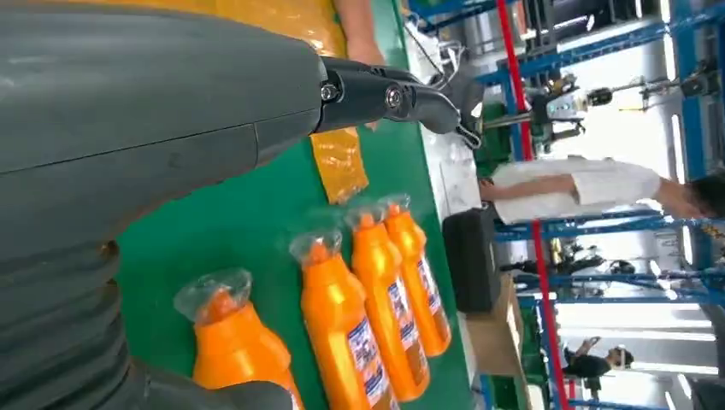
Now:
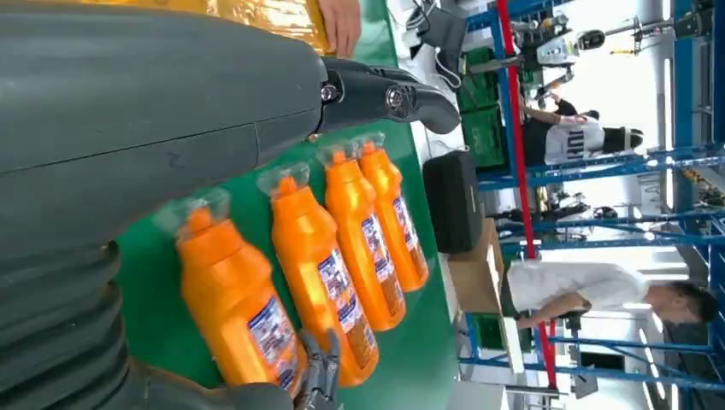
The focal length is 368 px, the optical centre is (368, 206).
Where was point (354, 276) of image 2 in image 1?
[380, 344]
